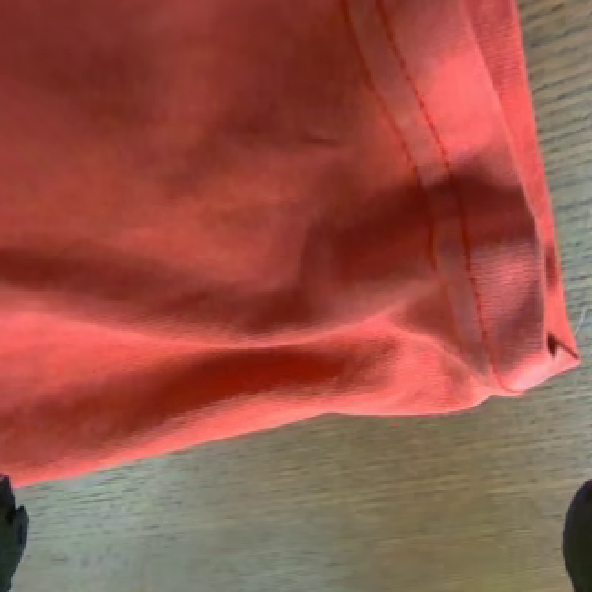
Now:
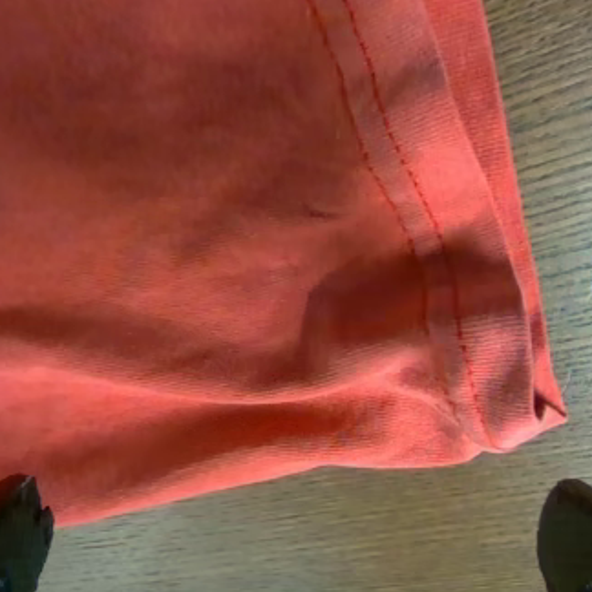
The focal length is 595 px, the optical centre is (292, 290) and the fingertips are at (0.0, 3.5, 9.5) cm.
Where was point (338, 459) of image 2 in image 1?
[340, 406]
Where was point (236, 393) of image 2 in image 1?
[233, 337]
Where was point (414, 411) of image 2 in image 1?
[419, 354]
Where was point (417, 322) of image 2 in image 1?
[423, 256]
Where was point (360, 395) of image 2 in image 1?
[363, 338]
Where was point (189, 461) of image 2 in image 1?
[185, 409]
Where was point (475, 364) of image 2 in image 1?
[485, 298]
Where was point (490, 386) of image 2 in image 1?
[501, 322]
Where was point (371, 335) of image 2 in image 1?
[375, 272]
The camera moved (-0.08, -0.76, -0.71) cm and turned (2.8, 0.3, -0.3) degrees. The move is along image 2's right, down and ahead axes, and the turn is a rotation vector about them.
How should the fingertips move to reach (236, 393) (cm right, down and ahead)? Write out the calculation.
In image 1: (233, 337)
Lens distortion: small
Corrected for the turn = (233, 337) rotated by (-2.8, -0.3, 0.3) degrees = (229, 366)
Shift in y = 366 - 393 = -27 px
Pixels from centre = 366 - 290 = 76 px
Depth = (focal length * move down - pixels from centre * move ahead) / shift = (595 * (-0.76) - 76 * (-0.71)) / (-27) = (-452.2 - (-53.96)) / (-27) = -398.24 / (-27) = 14.7 cm
Right of the camera = (x - centre x) * depth / focal length = (236 - 292) * 14.7 / 595 = -1.4 cm
Down from the camera = (y - centre y) * depth / focal length = (393 - 290) * 14.7 / 595 = 2.5 cm
Offset = (right, down, depth) - fingertips = (-1.4, 2.5, 14.7) - (0.0, 3.5, 9.5) = (-1.4, -1.0, 5.2) cm
Between the fingers? no
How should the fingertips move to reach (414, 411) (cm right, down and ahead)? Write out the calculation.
In image 1: (419, 354)
Lens distortion: small
Corrected for the turn = (419, 354) rotated by (-2.8, -0.3, 0.3) degrees = (416, 384)
Shift in y = 384 - 411 = -27 px
Pixels from centre = 384 - 290 = 94 px
Depth = (focal length * move down - pixels from centre * move ahead) / shift = (595 * (-0.76) - 94 * (-0.71)) / (-27) = (-452.2 - (-66.74)) / (-27) = -385.46 / (-27) = 14.3 cm
Right of the camera = (x - centre x) * depth / focal length = (414 - 292) * 14.3 / 595 = 2.9 cm
Down from the camera = (y - centre y) * depth / focal length = (411 - 290) * 14.3 / 595 = 2.9 cm
Offset = (right, down, depth) - fingertips = (2.9, 2.9, 14.3) - (0.0, 3.5, 9.5) = (2.9, -0.6, 4.8) cm
Between the fingers? no
